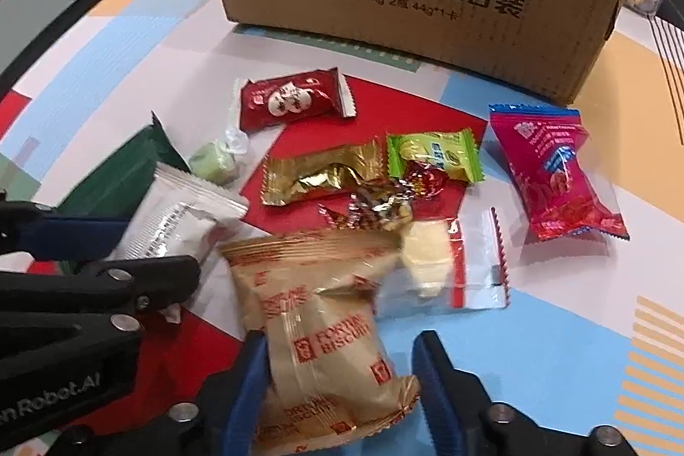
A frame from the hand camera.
Prompt: Edge to edge, how wide is the gold packet at pixel column 327, row 172?
Response: 20 millimetres.

Prompt: What's your best estimate of how long the gold packet at pixel column 327, row 172 is?
[a] 36 millimetres
[b] 53 millimetres
Response: [b] 53 millimetres

Prompt: Who is nearer to the camera, the pale snack at pixel column 303, row 287 or the gold packet at pixel column 327, row 172?
[a] the gold packet
[b] the pale snack
Response: [b] the pale snack

